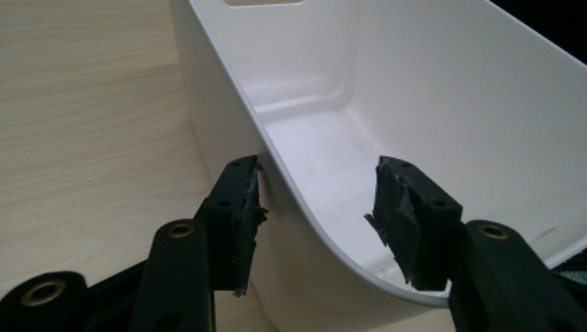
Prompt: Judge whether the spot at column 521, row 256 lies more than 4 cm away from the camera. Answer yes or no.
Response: Yes.

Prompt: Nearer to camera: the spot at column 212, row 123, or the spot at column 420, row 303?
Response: spot at column 420, row 303

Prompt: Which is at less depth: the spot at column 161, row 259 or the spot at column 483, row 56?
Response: spot at column 161, row 259

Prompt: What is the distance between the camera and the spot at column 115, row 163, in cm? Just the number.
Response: 24.4

